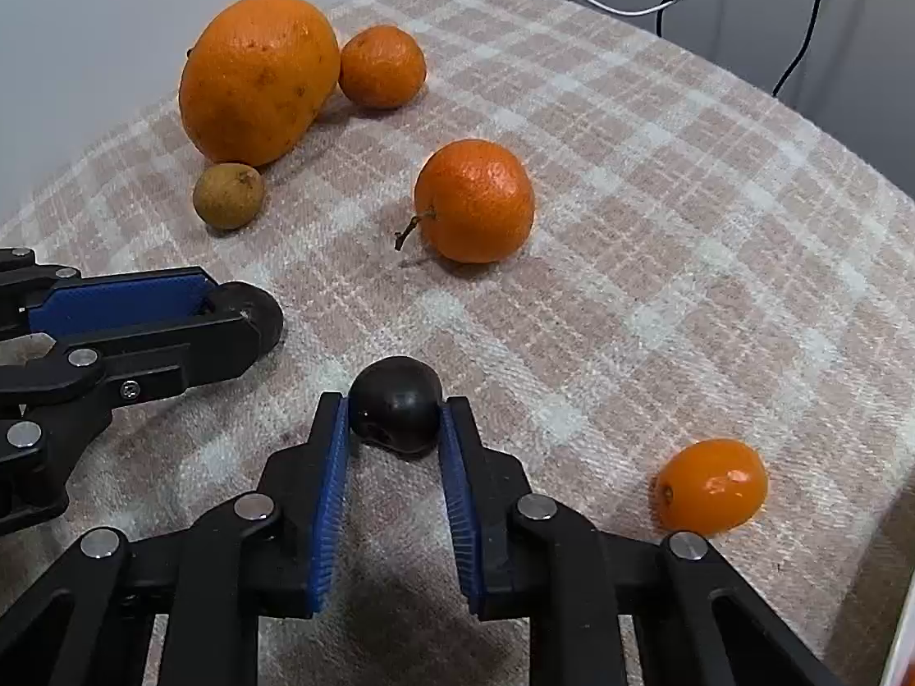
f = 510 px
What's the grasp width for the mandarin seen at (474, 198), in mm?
37 millimeters
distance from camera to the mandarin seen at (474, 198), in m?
0.136 meters
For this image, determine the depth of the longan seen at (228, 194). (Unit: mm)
174 millimeters
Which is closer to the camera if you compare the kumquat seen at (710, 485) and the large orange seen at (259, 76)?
the kumquat
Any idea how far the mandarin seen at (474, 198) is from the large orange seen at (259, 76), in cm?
8.7 centimeters
